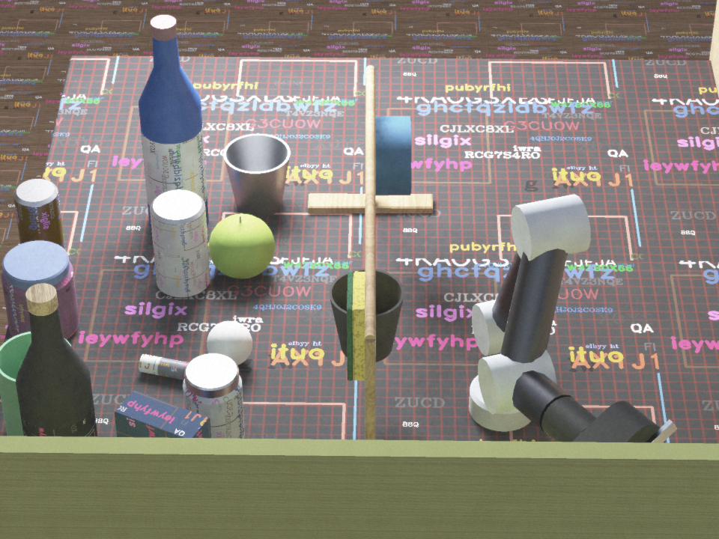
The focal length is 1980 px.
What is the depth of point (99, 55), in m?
4.18
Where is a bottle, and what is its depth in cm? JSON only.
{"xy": [171, 121], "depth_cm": 238.1}
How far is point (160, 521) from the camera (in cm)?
175.9
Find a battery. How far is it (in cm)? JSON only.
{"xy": [162, 366], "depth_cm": 229.0}
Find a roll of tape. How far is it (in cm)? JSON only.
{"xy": [393, 156], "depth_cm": 233.8}
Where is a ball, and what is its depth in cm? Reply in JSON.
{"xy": [230, 340], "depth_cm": 228.1}
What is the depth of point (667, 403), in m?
2.27
